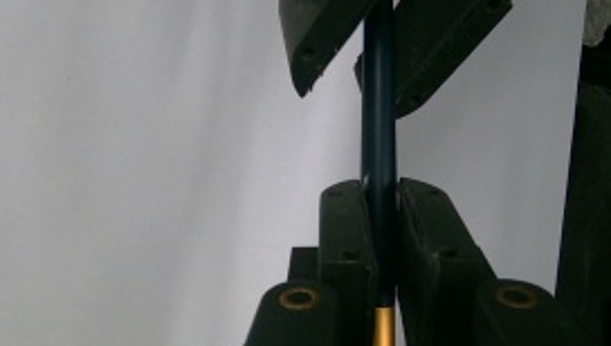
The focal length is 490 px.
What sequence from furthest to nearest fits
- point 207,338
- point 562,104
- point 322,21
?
point 562,104, point 207,338, point 322,21

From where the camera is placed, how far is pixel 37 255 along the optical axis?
0.174 m

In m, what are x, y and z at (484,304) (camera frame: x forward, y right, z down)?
(0.067, 0.025, 0.019)

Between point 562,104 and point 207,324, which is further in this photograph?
point 562,104

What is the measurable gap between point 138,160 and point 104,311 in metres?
0.055

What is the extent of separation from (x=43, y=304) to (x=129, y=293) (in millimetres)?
29

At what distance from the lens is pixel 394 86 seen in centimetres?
10.7

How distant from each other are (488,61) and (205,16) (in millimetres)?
114

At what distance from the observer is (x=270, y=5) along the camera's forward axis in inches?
7.70

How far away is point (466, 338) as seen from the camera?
2.92 inches

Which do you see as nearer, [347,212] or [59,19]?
[347,212]

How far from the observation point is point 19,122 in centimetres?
18.3

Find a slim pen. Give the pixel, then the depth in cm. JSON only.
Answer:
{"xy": [378, 135], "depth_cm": 9.4}

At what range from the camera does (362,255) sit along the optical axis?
0.077 m

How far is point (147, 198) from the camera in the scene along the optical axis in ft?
0.589

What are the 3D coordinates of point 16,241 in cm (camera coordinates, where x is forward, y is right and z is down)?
(17.5, -10.1, 2.4)

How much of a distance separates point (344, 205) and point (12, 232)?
139 mm

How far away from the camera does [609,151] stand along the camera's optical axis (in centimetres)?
28.9
